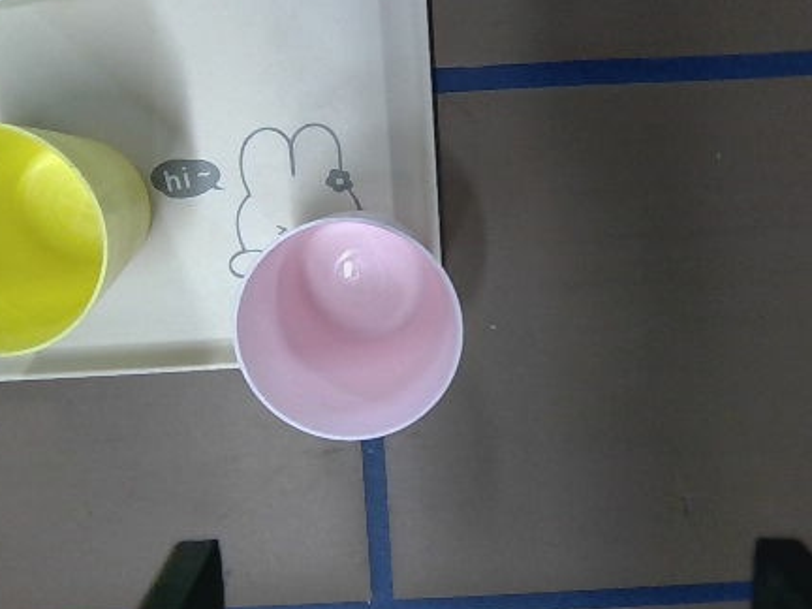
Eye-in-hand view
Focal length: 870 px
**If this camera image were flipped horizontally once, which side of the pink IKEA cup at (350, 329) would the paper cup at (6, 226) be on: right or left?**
Right.

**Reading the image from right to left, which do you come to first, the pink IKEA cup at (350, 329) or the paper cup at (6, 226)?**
The pink IKEA cup.

